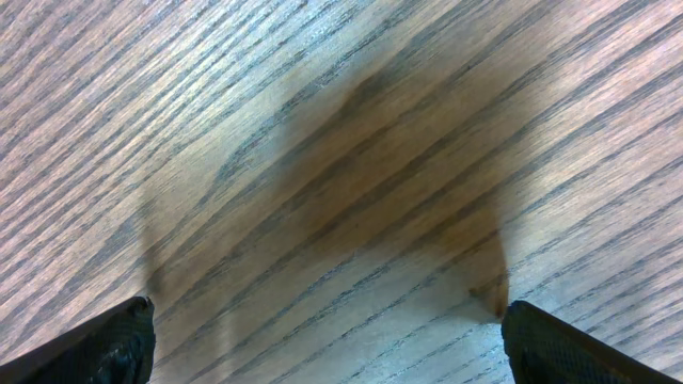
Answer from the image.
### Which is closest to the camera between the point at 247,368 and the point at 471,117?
The point at 471,117

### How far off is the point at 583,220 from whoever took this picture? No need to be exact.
About 91 mm

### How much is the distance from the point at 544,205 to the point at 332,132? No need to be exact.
About 59 mm

